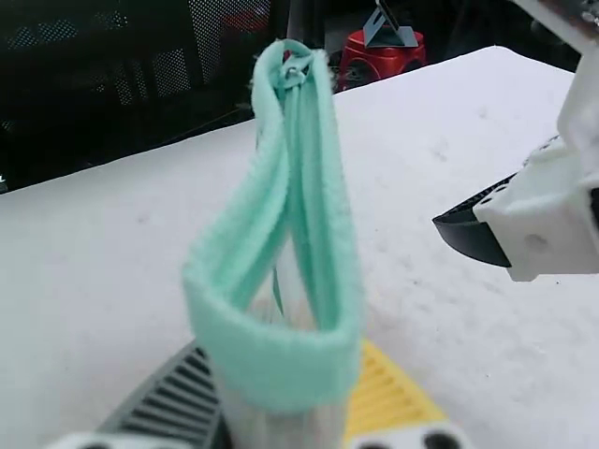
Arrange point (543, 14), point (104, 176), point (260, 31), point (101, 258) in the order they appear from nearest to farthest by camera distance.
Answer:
point (543, 14) < point (101, 258) < point (104, 176) < point (260, 31)

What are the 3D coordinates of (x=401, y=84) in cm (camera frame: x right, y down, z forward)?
(14.4, -19.8, 60.2)

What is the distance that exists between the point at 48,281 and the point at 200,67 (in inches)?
13.84

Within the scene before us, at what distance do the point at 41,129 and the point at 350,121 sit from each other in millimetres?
395

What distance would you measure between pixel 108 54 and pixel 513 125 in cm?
48.6

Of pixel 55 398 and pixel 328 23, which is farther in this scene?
pixel 328 23

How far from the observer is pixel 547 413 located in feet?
0.819

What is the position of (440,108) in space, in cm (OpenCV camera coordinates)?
(18.0, -14.9, 54.4)

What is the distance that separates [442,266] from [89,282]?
285mm

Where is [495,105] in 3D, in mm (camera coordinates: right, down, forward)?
(250, -152, 543)

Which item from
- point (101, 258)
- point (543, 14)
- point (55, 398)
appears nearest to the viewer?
point (543, 14)

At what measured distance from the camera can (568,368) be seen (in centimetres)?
27.1

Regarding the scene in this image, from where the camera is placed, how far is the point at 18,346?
300 millimetres

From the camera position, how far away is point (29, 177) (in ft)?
1.966

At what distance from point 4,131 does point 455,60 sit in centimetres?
64.3

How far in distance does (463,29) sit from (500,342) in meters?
1.561

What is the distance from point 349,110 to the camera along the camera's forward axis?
21.59 inches

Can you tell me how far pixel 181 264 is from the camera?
13.94 inches

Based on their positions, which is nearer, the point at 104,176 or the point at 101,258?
the point at 101,258

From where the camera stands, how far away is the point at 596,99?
140 mm

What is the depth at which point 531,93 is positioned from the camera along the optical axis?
566 mm

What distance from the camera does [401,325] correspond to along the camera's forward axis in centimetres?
30.0

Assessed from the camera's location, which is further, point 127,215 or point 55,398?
point 127,215
